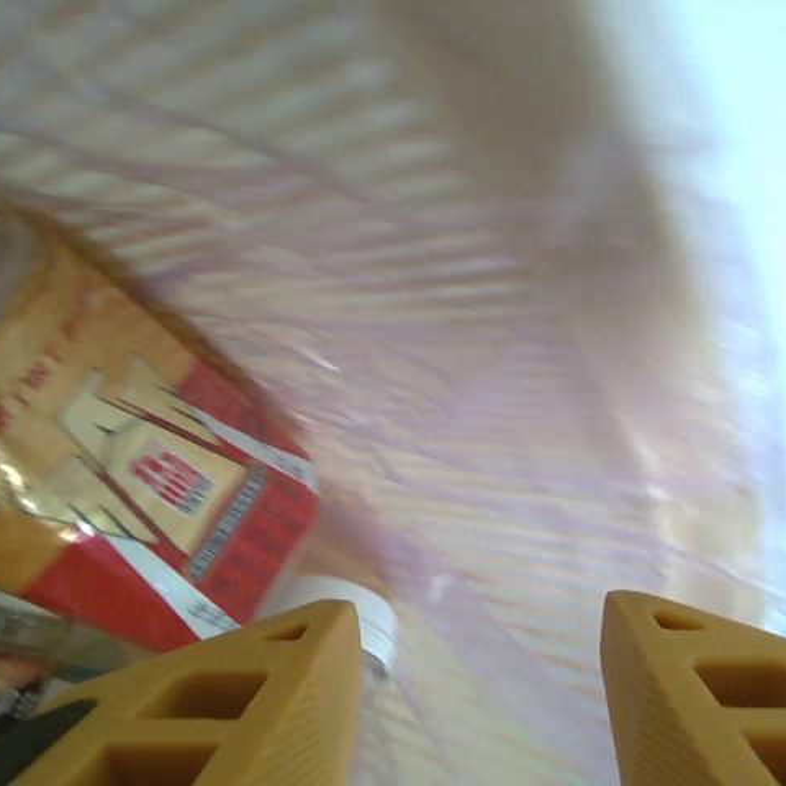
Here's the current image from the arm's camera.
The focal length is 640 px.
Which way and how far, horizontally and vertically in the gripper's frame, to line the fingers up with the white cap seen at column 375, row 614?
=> left: 2.7 cm, down: 5.9 cm
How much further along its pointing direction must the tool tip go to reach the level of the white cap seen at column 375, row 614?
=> 5.9 cm
